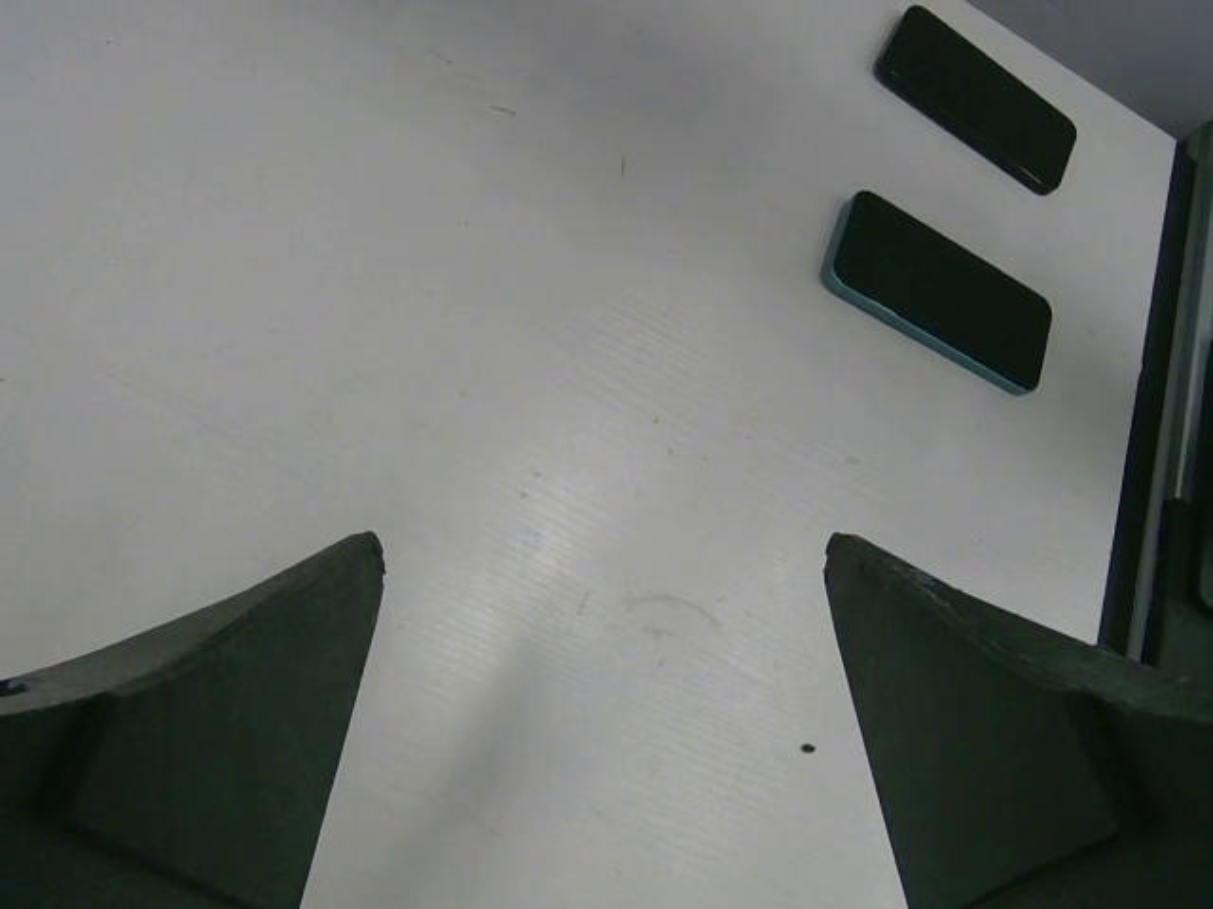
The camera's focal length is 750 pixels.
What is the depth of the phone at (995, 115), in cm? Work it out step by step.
Real span ≈ 14.4 cm
Edges: (893, 38), (1066, 168)
Span in the image = √((1066 - 893)² + (168 - 38)²) = 216 px
Depth = focal length · real span / span in the image = 750 · 14.4 / 216 = 50.0 cm
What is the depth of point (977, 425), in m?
0.417
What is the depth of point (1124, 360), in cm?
46.5
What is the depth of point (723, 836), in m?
0.317
